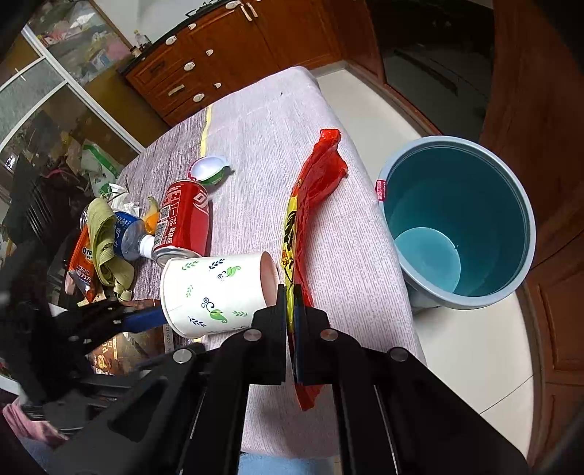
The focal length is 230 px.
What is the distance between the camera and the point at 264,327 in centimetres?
8.8

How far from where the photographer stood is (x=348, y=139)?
240mm

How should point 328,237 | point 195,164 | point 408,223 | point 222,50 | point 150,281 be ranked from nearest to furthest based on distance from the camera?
1. point 328,237
2. point 150,281
3. point 195,164
4. point 408,223
5. point 222,50

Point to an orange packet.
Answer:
(82, 263)

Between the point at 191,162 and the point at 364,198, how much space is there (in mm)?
292

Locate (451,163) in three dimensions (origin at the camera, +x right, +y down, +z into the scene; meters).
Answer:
(0.249, -0.111, 0.264)

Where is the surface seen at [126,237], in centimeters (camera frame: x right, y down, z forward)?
(-21.0, 0.2, 23.5)

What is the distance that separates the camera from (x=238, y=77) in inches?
43.29

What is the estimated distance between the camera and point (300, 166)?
0.785ft

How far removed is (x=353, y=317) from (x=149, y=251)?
246mm

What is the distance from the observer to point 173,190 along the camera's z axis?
225 millimetres

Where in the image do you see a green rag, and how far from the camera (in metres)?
(106, 241), 0.209 metres

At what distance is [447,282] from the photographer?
1.194 feet

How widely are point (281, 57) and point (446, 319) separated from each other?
149.5 centimetres

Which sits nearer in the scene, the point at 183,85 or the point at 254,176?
the point at 254,176

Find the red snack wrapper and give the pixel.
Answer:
(310, 205)

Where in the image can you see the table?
(263,121)

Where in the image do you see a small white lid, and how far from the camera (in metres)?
(210, 170), 0.277 metres

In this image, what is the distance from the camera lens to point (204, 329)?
0.15m

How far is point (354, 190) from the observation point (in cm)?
20.2

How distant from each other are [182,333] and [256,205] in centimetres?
14.8

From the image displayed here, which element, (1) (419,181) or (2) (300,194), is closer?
(2) (300,194)

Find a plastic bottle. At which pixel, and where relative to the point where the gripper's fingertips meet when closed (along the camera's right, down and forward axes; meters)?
[128, 234], offset (-0.210, -0.038, 0.109)
